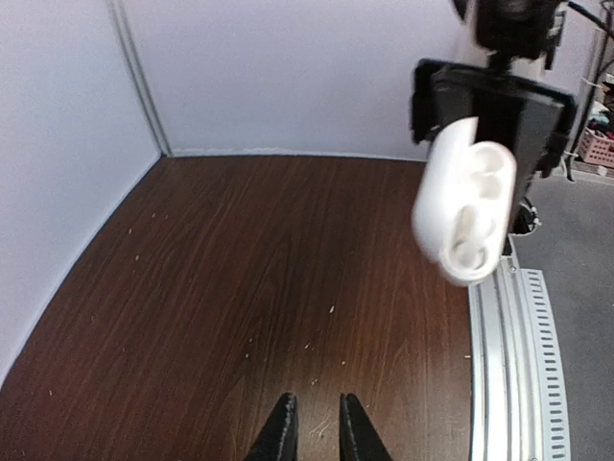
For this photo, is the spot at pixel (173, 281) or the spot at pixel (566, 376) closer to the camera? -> spot at pixel (566, 376)
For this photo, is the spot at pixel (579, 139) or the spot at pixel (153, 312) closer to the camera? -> spot at pixel (153, 312)
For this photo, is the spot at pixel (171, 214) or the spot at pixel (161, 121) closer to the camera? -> spot at pixel (171, 214)
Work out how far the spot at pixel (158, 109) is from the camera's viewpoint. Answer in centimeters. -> 72.8
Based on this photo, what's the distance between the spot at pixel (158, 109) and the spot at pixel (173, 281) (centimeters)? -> 51.4
